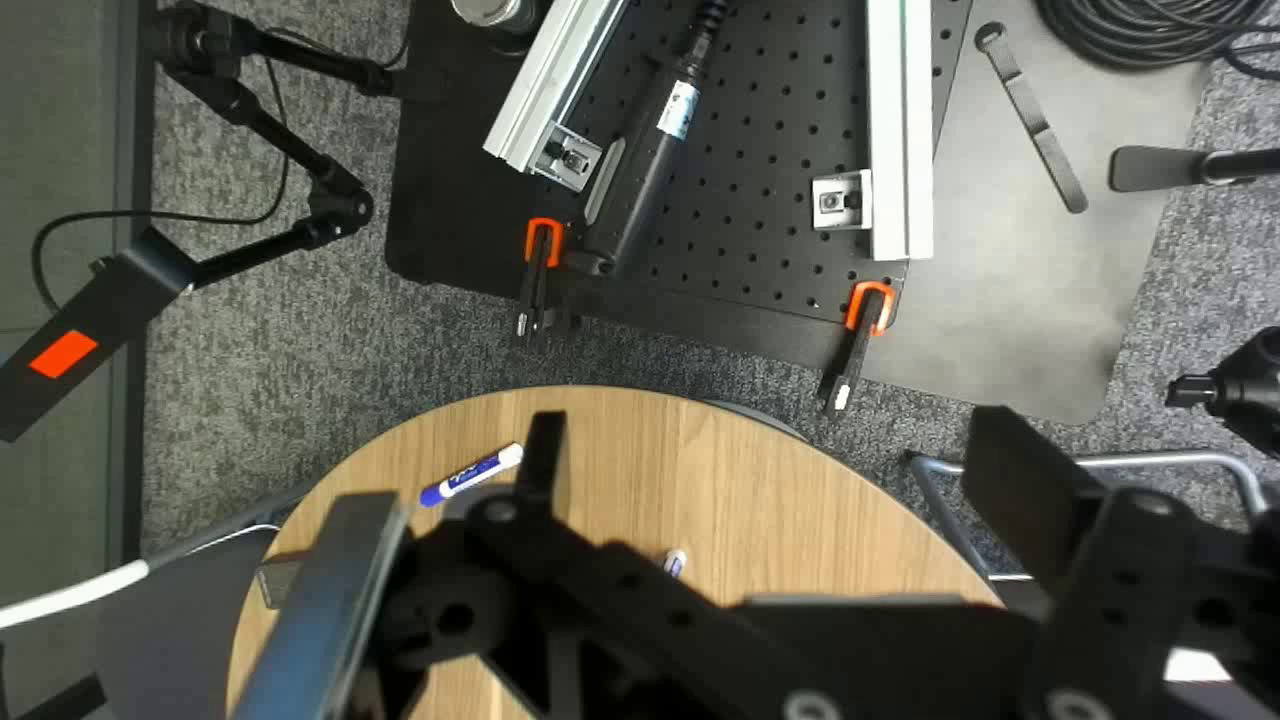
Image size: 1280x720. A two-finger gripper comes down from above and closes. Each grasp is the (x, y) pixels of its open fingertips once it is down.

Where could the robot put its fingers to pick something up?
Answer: [[517, 277], [570, 298]]

